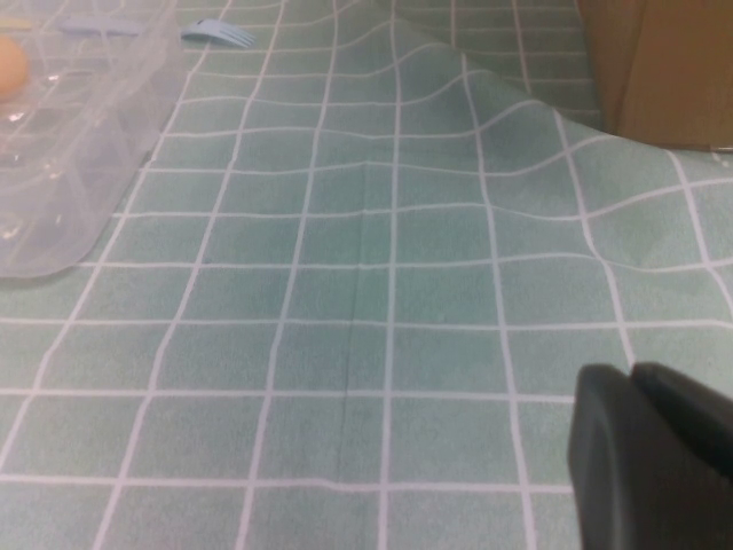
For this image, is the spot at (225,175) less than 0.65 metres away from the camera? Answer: yes
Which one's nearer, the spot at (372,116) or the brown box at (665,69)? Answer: the brown box at (665,69)
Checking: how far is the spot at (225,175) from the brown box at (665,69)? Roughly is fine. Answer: 0.24 metres
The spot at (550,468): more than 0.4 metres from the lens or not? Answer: no
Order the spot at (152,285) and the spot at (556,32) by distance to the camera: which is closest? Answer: the spot at (152,285)
